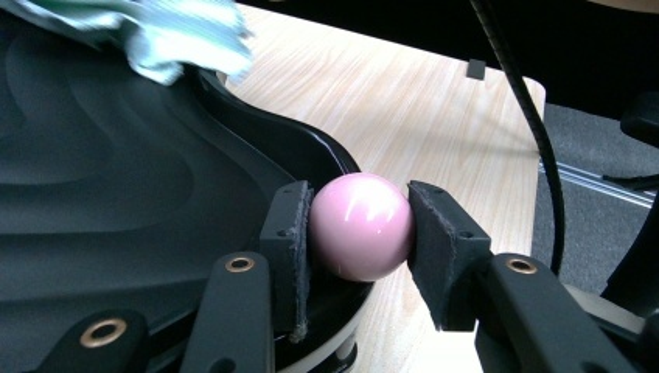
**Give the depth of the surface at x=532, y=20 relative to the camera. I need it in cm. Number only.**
111.3

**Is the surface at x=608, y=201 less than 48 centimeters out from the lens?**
No

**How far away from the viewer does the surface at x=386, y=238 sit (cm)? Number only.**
8.9

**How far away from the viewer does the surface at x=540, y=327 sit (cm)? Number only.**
5.2

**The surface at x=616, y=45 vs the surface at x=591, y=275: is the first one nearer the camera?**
No

